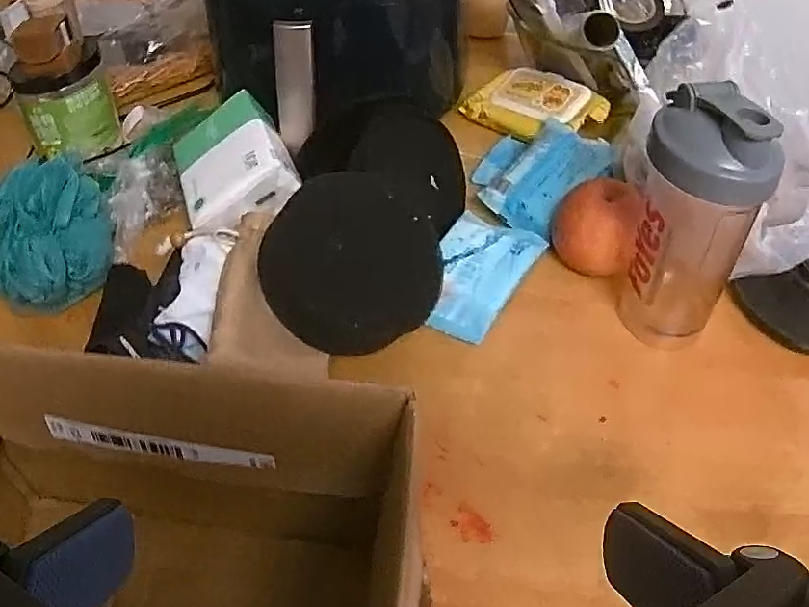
If this photo were rotated 90 degrees counterclockwise, would the black sponge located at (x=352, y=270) be below or above the blue packet located at (x=490, y=261)?
Answer:
below
If the image were mirrored left-to-right, which side would the blue packet located at (x=490, y=261) be on relative to the black sponge, left or right?
Answer:
left
